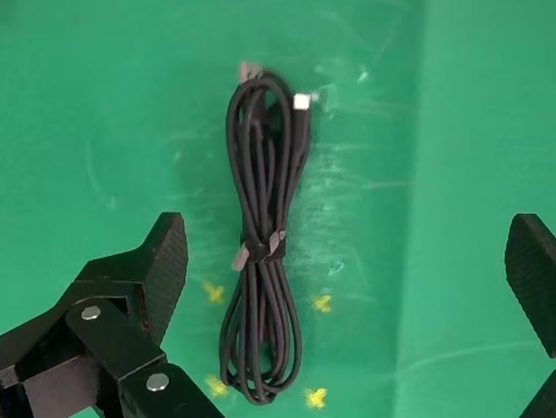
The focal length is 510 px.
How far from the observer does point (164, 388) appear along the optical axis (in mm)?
88

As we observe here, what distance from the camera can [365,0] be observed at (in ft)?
0.871

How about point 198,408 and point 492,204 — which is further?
point 492,204

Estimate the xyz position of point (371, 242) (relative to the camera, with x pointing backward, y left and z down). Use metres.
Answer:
(-0.290, -0.054, 0.019)

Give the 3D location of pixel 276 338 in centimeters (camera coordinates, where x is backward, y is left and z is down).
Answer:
(-29.8, 0.0, 7.5)

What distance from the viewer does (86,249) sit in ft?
1.044

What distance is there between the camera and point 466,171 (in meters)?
0.273

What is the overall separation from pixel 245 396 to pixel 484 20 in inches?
10.00

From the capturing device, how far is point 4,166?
316 millimetres

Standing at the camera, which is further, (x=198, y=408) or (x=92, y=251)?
(x=92, y=251)

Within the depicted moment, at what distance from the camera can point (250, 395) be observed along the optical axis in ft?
1.014

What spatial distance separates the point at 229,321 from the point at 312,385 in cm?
6.6

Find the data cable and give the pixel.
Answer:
[264, 249]

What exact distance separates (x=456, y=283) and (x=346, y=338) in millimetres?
73

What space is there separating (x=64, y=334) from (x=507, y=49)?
24.8cm

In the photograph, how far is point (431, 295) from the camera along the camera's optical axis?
29.0cm

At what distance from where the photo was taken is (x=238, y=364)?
308 mm
